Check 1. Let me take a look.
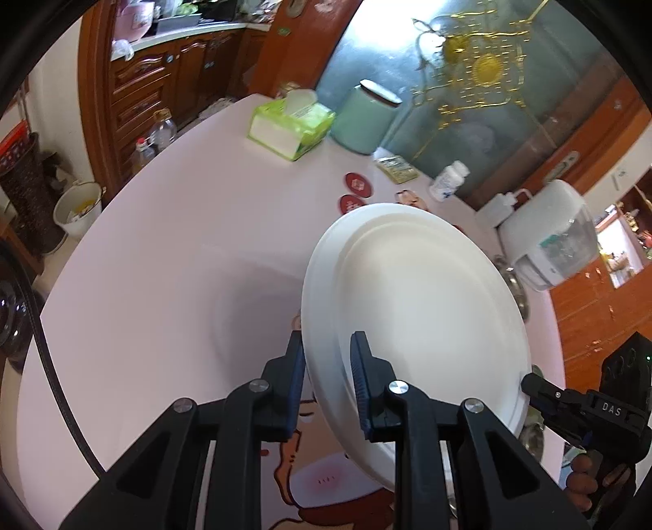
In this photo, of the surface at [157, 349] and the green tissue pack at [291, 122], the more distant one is the green tissue pack at [291, 122].
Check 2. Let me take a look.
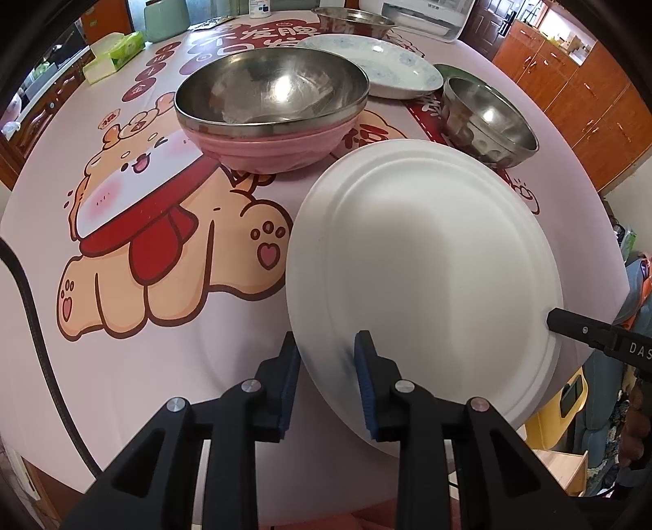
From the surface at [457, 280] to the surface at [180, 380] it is 7 inches.
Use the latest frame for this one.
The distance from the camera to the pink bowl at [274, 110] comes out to 6 inches.
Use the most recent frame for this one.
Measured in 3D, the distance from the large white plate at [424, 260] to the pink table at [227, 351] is 5 inches.
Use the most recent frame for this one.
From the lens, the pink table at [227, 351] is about 5 inches away.
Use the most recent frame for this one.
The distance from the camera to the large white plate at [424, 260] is 6 inches.
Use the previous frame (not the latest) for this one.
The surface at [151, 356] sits 7 inches from the camera.
